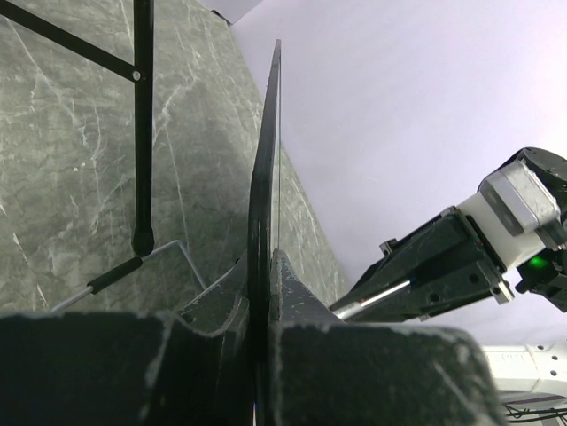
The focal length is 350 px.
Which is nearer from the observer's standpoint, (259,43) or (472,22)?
(472,22)

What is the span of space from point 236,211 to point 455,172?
0.469m

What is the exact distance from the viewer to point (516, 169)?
0.736 ft

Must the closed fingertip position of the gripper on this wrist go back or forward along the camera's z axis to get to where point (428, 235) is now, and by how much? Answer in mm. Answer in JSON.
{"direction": "forward", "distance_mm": 117}

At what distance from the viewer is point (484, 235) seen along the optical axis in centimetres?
25.8

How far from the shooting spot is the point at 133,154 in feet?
1.213

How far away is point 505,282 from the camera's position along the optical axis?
9.92 inches

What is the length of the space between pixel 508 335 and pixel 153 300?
741 millimetres

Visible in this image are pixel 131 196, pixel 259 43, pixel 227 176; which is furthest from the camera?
pixel 259 43

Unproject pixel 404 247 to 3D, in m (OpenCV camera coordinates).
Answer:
(0.099, 0.026, 0.280)

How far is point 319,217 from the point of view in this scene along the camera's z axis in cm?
81.3

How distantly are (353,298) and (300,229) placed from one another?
398mm

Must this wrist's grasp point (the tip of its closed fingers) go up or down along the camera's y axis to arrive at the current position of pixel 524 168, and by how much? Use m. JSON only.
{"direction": "up", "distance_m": 0.048}

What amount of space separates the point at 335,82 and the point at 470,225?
0.577 metres

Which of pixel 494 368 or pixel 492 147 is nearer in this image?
pixel 494 368

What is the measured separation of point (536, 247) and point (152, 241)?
1.010 ft

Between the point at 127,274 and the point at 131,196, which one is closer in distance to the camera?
the point at 127,274

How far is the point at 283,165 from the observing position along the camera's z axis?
0.737 meters

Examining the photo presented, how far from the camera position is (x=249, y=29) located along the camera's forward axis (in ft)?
2.638

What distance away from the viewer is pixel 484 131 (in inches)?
26.28

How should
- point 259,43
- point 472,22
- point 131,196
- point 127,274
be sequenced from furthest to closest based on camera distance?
point 259,43 → point 472,22 → point 131,196 → point 127,274

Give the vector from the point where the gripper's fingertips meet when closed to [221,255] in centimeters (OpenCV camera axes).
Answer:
(-6.9, 3.2, 28.4)

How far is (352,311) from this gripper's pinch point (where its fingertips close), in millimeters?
156

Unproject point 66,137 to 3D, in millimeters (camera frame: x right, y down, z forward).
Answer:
(-193, -70, 308)

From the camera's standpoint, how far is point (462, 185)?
698 mm

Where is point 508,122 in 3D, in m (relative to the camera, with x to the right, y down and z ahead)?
(0.430, -0.175, 0.650)

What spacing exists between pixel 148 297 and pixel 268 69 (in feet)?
2.125
